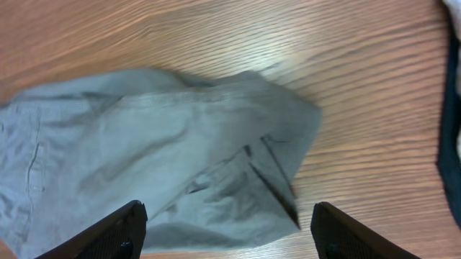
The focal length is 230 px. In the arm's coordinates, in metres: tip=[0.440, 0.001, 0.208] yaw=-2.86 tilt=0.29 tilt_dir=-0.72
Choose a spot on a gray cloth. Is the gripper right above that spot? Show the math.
Gray cloth: at (189, 144)
Going straight down, the gripper lands at: (255, 125)
Offset right in the image ≈ -0.046 m
Offset up in the image ≈ 0.004 m
Image right, in the arm's axes = (cos(yaw), sin(yaw)) = (cos(-2.86), sin(-2.86)) = (-0.961, -0.278)
Image up, in the arm's axes = (-sin(yaw), cos(yaw)) = (0.278, -0.961)
Move = offset right × image right + offset up × image up = -0.046 × (-0.961, -0.278) + 0.004 × (0.278, -0.961) = (0.045, 0.009) m
Target = tip + move = (0.440, 0.001) + (0.045, 0.009) = (0.485, 0.010) m
Distance to move = √(0.045² + 0.009²) = 0.046 m
Lined up (within 0.02 m)? 0.046 ≥ 0.02, so no
